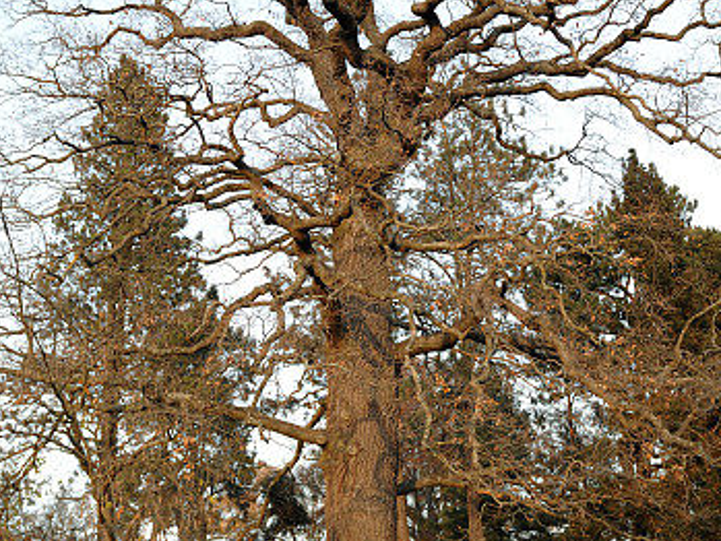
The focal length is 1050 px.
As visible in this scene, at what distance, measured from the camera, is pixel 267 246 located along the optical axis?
11785mm

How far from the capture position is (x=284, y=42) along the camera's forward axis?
1274 centimetres

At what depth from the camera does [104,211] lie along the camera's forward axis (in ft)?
38.2

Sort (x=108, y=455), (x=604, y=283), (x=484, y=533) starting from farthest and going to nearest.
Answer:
1. (x=484, y=533)
2. (x=604, y=283)
3. (x=108, y=455)

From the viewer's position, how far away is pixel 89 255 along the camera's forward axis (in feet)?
39.5

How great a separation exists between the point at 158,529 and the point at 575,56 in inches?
273

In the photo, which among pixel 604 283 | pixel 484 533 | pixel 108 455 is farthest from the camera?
pixel 484 533

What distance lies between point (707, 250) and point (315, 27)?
9.80 metres

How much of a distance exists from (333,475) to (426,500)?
55.2 ft

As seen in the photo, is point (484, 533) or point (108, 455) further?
point (484, 533)

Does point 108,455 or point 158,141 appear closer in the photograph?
point 108,455

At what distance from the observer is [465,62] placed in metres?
12.9

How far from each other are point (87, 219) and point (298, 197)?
2664 mm

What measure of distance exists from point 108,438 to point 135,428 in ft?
1.65

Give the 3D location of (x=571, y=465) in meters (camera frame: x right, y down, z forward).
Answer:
(2.20, 2.01, 11.14)

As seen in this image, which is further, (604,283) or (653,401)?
(604,283)

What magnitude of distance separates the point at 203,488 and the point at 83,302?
241 cm

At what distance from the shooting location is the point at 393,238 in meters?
11.5

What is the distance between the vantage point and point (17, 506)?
478 inches

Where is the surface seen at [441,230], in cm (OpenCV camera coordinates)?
(86, -44, 1123)

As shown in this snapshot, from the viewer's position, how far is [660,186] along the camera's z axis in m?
20.9

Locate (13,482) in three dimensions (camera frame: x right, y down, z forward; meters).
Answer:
(-3.41, 2.06, 10.80)

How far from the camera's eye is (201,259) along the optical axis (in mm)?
11784
